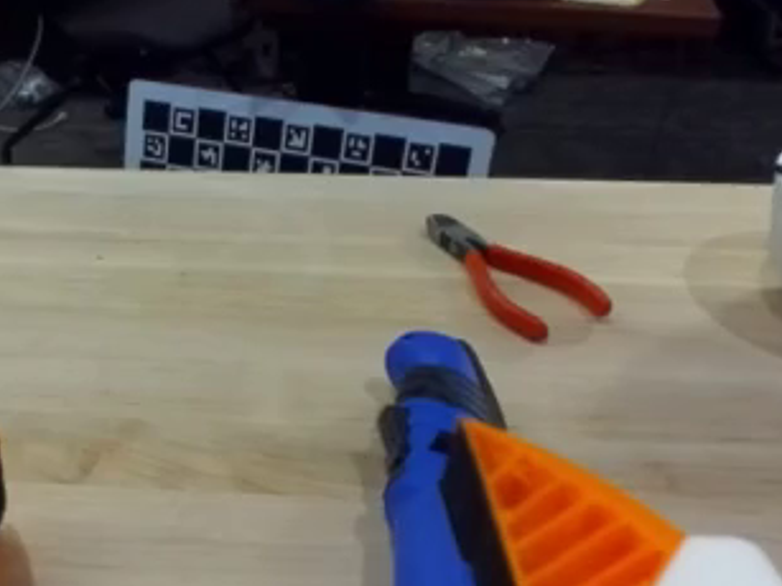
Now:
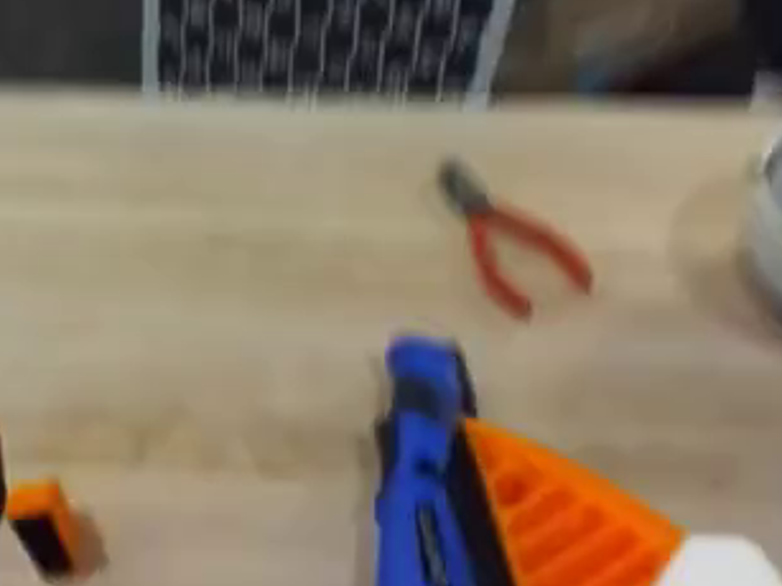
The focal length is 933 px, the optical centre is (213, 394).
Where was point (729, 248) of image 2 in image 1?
[757, 290]
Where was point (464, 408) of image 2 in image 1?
[487, 400]
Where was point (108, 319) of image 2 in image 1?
[59, 344]
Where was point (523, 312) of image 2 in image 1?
[537, 334]
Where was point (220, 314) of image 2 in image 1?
[190, 340]
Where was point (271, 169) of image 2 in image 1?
[247, 225]
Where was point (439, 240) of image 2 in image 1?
[434, 280]
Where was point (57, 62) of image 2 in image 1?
hidden
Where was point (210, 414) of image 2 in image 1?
[176, 429]
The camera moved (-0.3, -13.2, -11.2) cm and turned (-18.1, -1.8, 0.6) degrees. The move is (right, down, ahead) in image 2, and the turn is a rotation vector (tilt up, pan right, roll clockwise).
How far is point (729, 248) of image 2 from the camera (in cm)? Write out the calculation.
Same point in image 1: (757, 290)
Lens distortion: small
With the camera's turn undone = (757, 290) rotated by (18.1, 1.8, -0.6) degrees = (848, -43)
Parallax in y = -43 − 248 = -291 px
Pixels from centre = -43 − 394 = -437 px
Depth = (focal length × move down − pixels from centre × move ahead) / parallax = (933 × (-13.2) − (-437) × (-11.2)) / (-291) = (-12315.6 − 4894.4) / (-291) = -17210 / (-291) = 59.1 cm
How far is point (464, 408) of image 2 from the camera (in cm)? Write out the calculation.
Same point in image 1: (487, 400)
Lens distortion: small
With the camera's turn undone = (487, 400) rotated by (18.1, 1.8, -0.6) degrees = (533, 91)
Parallax in y = 91 − 408 = -317 px
Pixels from centre = 91 − 394 = -303 px
Depth = (focal length × move down − pixels from centre × move ahead) / parallax = (933 × (-13.2) − (-303) × (-11.2)) / (-317) = (-12315.6 − 3393.6) / (-317) = -15709.2 / (-317) = 49.6 cm
